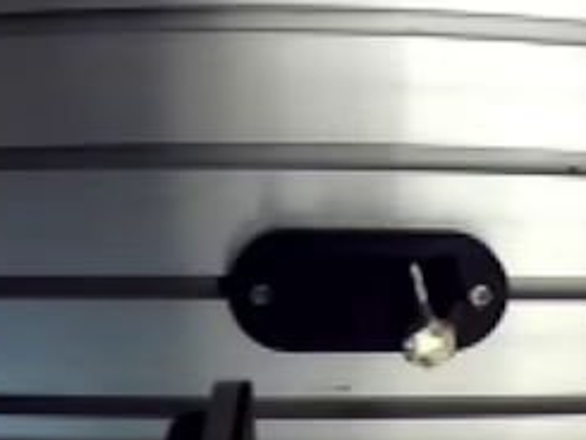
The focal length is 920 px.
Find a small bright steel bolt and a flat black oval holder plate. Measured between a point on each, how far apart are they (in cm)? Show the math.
Small bright steel bolt: at (431, 328), depth ≈ 30.2 cm
Flat black oval holder plate: at (316, 288), depth ≈ 33.7 cm
Difference across the image ≈ 4.0 cm
Depth difference = 33.7 - 30.2 = 3.5 cm
Distance = sqrt(difference across the image^2 + depth difference^2) = sqrt(4.0^2 + 3.5^2) = 5.3 cm
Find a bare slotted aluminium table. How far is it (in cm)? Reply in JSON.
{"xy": [27, 53], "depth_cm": 31.5}
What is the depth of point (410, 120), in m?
0.330
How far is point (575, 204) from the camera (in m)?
0.343
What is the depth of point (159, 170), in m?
0.331
